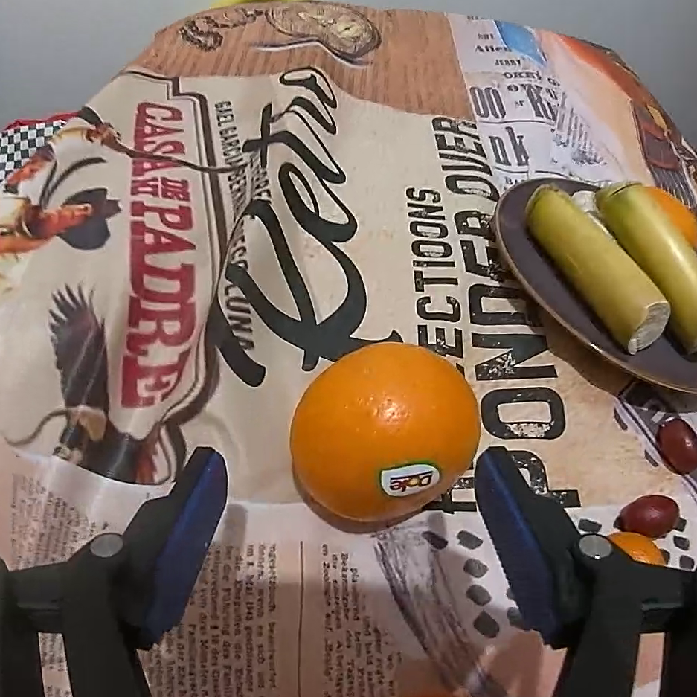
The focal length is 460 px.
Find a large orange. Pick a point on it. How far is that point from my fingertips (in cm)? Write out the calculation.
Where the fingertips would meet: pixel (352, 455), depth: about 13.1 cm
Large orange: pixel (386, 431), depth: about 13.0 cm
Forward = object depth - fingertip depth = 13.0 - 13.1 = -0.1 cm
Right of the fingertips: about 1.0 cm
Down from the fingertips: about -0.8 cm
Straight-line distance = sqrt(forward^2 + right^2 + down^2) = sqrt((-0.1)^2 + 1.0^2 + (-0.8)^2) = 1.3 cm
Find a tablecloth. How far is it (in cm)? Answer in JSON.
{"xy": [55, 304], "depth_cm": 18.2}
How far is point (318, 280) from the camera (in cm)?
23.1
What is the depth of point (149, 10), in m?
0.880
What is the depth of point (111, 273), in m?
0.199
